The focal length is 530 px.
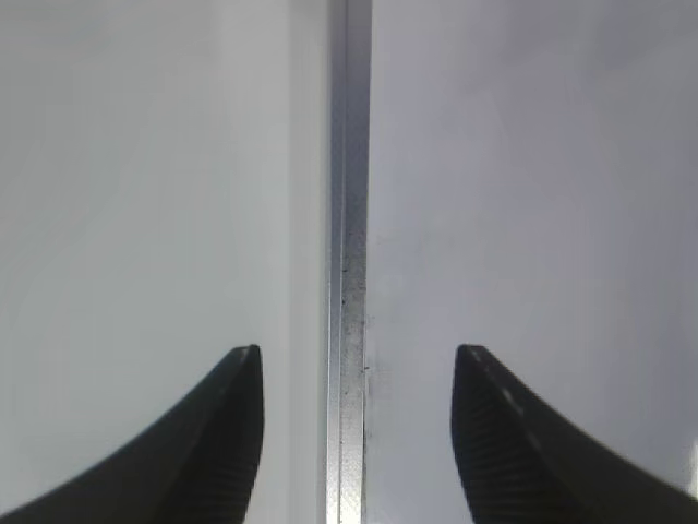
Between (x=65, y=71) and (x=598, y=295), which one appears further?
(x=598, y=295)

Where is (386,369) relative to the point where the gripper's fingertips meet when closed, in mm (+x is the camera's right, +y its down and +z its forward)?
(15, 24, 136)

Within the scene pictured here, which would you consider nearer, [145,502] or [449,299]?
[145,502]

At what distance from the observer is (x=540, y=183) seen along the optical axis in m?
0.26

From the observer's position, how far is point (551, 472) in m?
0.07

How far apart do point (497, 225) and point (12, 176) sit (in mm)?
215

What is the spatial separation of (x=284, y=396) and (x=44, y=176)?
0.14 metres

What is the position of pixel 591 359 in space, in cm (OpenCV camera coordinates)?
(12.1, 5.7, 26.9)

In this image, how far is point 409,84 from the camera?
242 mm

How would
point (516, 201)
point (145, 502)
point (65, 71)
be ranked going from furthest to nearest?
point (516, 201)
point (65, 71)
point (145, 502)

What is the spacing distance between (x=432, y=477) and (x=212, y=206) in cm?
16.8

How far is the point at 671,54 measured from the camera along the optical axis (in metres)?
0.26

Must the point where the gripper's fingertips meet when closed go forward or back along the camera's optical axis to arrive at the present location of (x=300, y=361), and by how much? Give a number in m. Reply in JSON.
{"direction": "forward", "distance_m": 0.133}

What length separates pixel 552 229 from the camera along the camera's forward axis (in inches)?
10.18

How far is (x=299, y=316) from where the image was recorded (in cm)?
25.1

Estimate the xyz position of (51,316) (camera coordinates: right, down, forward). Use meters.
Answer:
(-0.130, 0.032, 0.237)

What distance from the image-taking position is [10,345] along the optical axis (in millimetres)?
237

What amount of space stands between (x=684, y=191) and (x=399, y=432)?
18.2 cm

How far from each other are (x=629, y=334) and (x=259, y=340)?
183 millimetres

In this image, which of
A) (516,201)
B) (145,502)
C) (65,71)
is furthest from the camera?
(516,201)

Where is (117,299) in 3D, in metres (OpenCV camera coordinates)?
(-0.103, 0.025, 0.240)

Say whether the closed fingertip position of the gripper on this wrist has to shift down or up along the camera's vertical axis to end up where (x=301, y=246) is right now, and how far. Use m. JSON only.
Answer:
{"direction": "up", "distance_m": 0.034}

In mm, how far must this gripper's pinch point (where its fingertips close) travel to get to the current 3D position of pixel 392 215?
138

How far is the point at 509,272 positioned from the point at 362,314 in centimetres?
7.4

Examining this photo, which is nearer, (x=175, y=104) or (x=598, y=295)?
(x=175, y=104)

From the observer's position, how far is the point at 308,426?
0.842 ft

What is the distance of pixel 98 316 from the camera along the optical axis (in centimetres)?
24.0
